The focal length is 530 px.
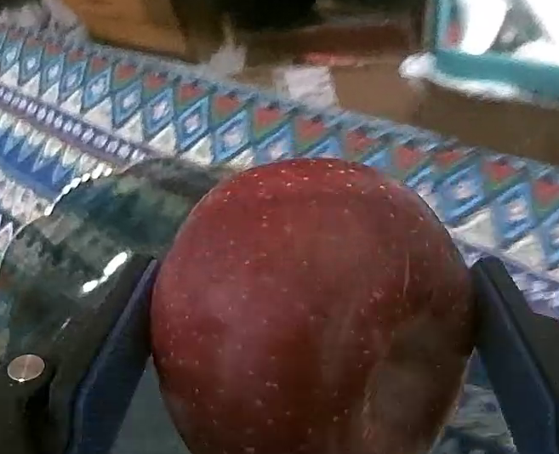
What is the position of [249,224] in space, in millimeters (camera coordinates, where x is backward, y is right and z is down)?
(-91, -5, 0)

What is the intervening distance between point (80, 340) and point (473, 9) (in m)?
0.504

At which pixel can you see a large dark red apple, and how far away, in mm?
(311, 339), 81 mm

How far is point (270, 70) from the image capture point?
723 millimetres

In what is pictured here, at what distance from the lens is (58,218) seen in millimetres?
376

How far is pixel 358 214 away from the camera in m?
0.089

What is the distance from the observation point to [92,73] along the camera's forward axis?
437mm

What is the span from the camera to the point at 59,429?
7.1 cm

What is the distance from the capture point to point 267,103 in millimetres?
383

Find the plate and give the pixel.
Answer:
(65, 254)

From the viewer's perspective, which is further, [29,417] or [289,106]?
[289,106]

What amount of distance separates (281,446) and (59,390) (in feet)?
0.123

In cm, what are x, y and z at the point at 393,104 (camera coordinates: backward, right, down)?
(-65.6, 14.7, -15.6)

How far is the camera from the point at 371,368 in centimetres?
8.5

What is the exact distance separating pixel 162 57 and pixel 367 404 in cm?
94.4

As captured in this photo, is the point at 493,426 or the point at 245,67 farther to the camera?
the point at 245,67

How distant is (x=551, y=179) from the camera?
30.0 cm

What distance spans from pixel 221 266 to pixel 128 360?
2.7 cm
